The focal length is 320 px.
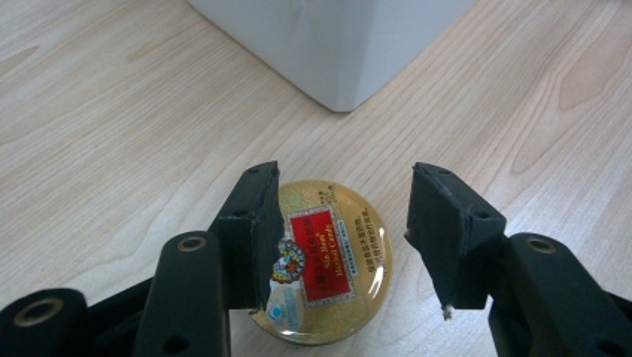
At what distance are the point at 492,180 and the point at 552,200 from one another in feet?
0.106

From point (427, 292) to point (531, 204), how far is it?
0.076 m

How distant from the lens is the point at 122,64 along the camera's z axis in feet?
0.682

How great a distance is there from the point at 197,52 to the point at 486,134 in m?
0.188

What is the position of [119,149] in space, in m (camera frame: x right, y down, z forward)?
(-0.112, -0.017, 0.184)

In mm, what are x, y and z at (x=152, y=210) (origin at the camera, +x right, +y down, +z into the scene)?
(-86, 17, 170)

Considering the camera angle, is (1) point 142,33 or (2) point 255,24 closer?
(2) point 255,24

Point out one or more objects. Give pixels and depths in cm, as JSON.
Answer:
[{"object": "domed glossy lid", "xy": [325, 261], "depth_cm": 13.7}]

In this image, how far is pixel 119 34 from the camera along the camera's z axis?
0.715 feet

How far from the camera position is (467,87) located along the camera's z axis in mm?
202

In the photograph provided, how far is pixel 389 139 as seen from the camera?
0.613 feet

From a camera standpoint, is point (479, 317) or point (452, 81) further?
point (452, 81)

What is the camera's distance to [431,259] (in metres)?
0.090

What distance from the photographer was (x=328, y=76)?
6.34 inches

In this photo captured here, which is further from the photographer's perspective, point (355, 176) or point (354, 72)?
point (355, 176)

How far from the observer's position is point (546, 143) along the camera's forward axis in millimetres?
187

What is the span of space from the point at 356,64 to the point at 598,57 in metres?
0.183

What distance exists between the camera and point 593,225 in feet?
0.550
